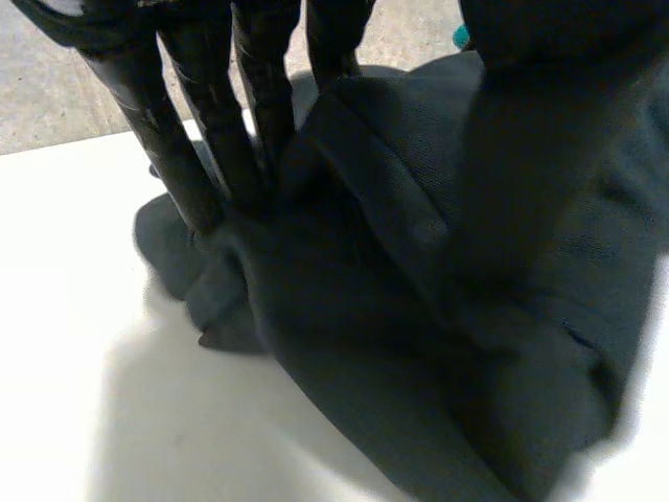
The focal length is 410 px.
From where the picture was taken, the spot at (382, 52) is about 83 centimeters away.
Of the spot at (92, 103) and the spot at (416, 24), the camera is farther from the spot at (416, 24).
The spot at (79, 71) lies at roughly 56 centimeters from the camera.
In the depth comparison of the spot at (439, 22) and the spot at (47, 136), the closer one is the spot at (47, 136).
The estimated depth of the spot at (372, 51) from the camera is 82 centimeters.
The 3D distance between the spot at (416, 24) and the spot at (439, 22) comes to 7 centimeters.
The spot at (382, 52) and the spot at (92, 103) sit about 54 centimeters from each other.
